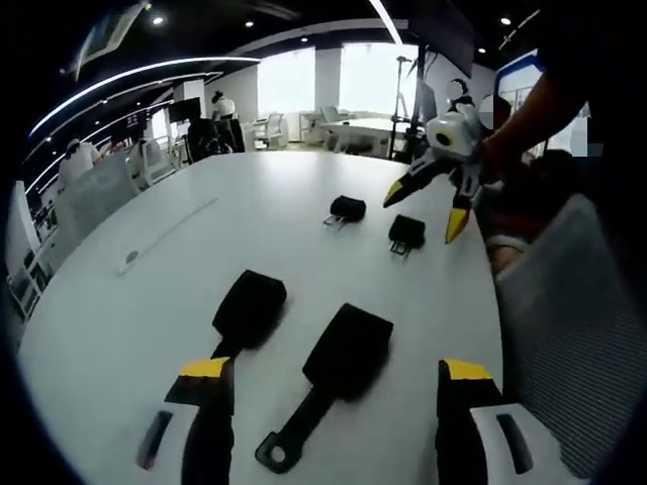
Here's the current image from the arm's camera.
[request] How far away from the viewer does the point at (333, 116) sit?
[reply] 224.3cm
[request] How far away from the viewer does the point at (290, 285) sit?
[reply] 23.2cm
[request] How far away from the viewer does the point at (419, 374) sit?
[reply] 15.4cm
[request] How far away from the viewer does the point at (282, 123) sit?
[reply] 387.9cm
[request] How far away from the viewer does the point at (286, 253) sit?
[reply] 27.5cm
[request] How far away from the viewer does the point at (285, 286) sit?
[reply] 23.1cm
